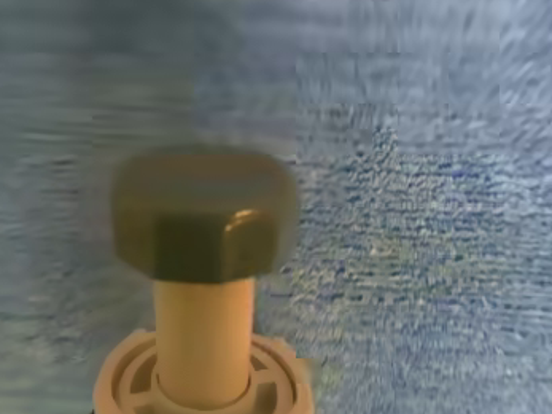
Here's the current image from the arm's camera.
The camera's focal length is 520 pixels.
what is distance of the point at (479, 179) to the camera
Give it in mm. 140 mm
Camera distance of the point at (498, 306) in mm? 150 mm
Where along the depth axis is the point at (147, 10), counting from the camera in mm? 124 mm
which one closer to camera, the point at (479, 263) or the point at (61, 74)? the point at (61, 74)
